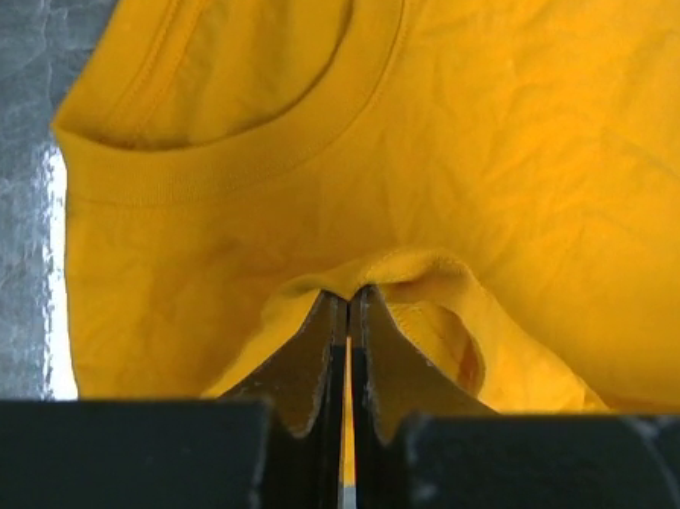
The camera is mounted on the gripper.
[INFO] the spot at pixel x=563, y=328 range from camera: 27.7cm
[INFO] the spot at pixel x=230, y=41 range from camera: 21.7cm
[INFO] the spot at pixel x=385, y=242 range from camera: 24.7cm
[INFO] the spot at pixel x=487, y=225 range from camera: 25.7cm
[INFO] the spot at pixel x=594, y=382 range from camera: 28.6cm
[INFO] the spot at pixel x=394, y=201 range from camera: 24.4cm
